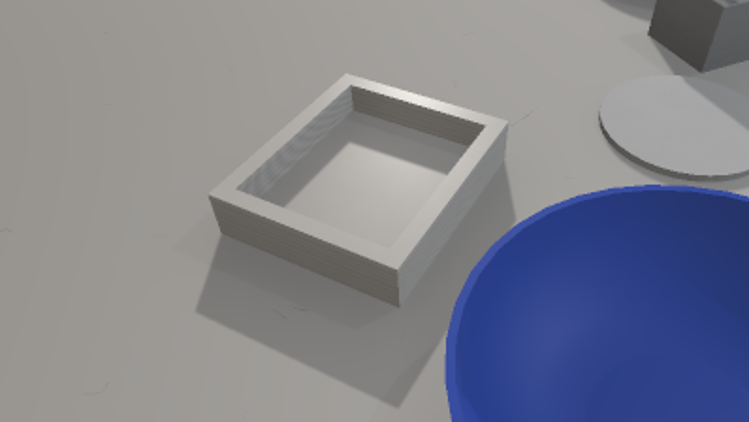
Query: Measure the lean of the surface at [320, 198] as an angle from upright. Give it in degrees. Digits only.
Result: 90
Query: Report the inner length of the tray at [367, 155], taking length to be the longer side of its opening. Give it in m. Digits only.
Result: 0.092
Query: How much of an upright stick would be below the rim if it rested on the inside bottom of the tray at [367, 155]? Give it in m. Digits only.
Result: 0.015
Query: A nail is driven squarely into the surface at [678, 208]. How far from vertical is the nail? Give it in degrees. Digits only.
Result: 73
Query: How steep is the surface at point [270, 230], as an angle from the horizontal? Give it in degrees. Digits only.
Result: 89
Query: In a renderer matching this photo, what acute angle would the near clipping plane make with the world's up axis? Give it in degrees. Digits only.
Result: 43
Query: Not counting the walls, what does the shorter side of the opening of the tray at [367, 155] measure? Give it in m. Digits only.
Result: 0.076
